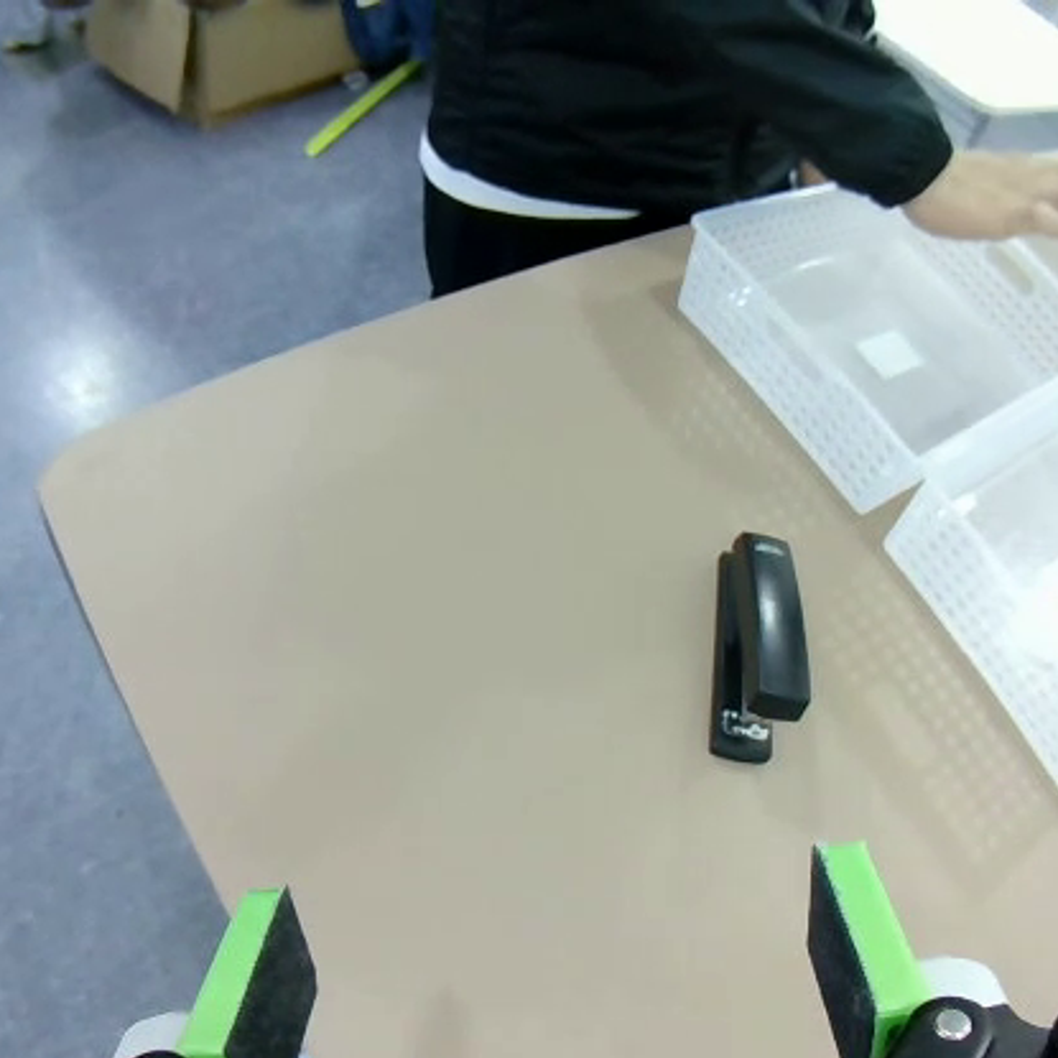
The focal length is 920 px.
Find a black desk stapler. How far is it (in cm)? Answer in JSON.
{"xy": [763, 661], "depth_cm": 42.1}
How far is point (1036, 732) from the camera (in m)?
0.475
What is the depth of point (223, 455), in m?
0.499
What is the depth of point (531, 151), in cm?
67.4
